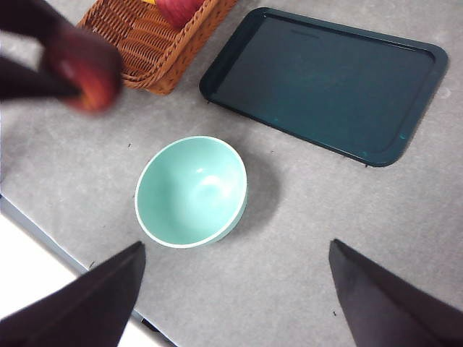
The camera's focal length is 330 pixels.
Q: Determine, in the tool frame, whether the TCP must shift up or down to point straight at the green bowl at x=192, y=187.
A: Down
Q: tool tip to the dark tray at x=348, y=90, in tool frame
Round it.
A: Right: 13 cm; up: 2 cm; forward: 29 cm
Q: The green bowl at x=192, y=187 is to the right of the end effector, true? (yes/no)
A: No
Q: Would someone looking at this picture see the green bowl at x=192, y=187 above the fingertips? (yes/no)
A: Yes
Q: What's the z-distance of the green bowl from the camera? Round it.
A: 38 cm
